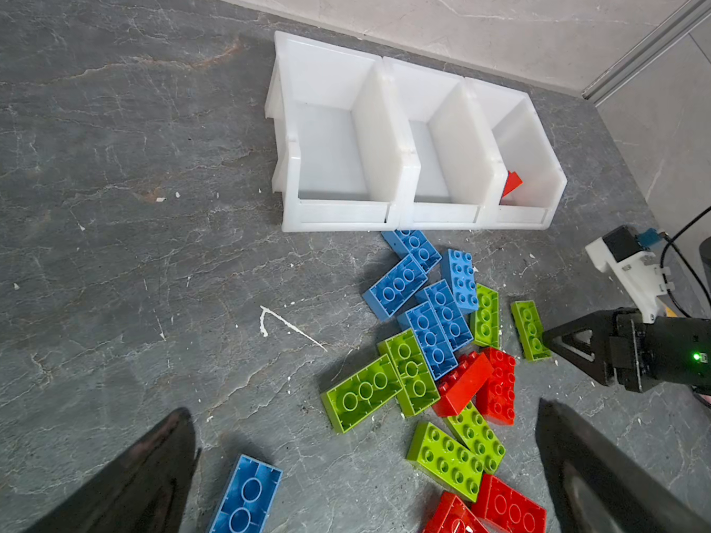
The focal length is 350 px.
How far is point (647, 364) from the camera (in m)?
0.34
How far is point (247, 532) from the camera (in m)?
0.23
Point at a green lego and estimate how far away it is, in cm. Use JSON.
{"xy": [353, 400], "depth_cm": 29.3}
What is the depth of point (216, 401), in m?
0.27
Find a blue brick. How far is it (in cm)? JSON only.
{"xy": [419, 319], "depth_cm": 35.2}
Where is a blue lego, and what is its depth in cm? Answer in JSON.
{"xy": [237, 525], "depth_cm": 23.1}
